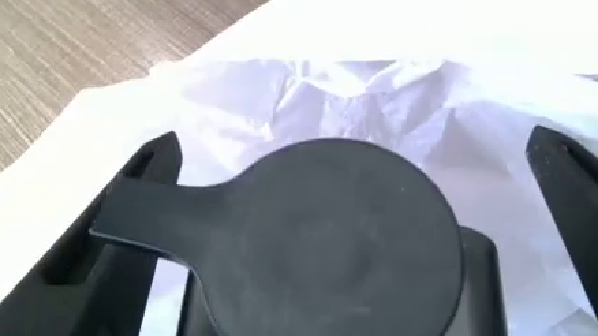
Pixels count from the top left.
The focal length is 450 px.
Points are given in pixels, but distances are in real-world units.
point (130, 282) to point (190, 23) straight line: 19.4 cm
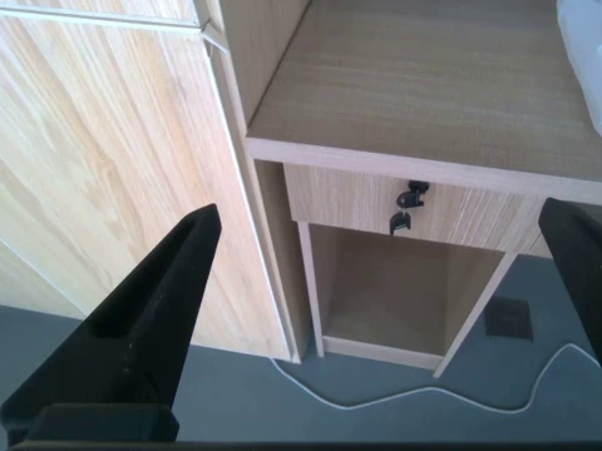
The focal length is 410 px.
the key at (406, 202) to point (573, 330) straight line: 82.2 cm
